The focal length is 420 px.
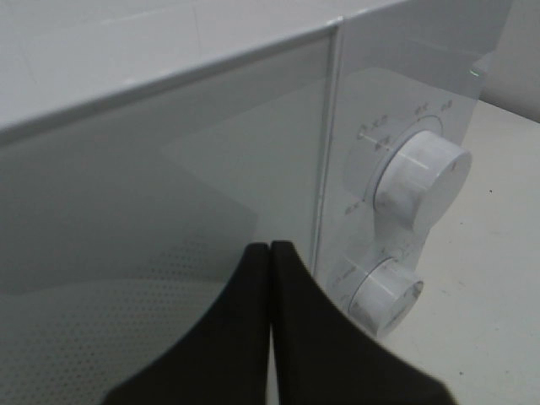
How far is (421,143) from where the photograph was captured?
155 millimetres

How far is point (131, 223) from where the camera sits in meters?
0.09

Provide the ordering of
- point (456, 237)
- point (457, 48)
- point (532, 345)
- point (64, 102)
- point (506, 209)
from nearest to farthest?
point (64, 102), point (457, 48), point (532, 345), point (456, 237), point (506, 209)

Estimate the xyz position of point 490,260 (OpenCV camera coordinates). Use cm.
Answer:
(19.8, 6.8, 37.4)

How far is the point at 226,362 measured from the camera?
2.56 inches

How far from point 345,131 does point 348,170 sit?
18 mm

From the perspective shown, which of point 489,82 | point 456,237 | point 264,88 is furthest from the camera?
point 489,82

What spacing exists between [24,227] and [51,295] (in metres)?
0.02

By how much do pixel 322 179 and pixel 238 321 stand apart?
0.206ft

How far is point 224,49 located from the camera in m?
0.09

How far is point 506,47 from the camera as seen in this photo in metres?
0.57

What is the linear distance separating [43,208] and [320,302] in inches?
2.18

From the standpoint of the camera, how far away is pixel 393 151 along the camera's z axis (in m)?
0.15

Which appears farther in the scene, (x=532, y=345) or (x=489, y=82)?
(x=489, y=82)

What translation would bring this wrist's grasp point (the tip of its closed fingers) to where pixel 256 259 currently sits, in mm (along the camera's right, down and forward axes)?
(-3, -13, -16)

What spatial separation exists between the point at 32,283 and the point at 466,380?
30.0 centimetres

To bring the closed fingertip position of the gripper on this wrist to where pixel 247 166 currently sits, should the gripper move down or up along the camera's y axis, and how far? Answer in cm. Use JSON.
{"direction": "up", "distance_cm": 3.6}

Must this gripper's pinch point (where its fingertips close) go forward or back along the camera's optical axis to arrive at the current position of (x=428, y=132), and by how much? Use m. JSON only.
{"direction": "forward", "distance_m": 0.039}

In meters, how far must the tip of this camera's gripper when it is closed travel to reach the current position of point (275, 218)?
0.02

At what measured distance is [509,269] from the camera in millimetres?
366

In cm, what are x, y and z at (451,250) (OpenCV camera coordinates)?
(16.7, 6.0, 38.2)

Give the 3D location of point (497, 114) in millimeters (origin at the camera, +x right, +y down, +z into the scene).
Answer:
(314, -96, 577)

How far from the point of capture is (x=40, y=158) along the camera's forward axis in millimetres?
71

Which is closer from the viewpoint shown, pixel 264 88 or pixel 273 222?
pixel 264 88

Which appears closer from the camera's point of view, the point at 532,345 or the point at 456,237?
the point at 532,345

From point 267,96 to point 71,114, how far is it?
43 millimetres

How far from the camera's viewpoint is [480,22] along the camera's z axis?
15.2 centimetres
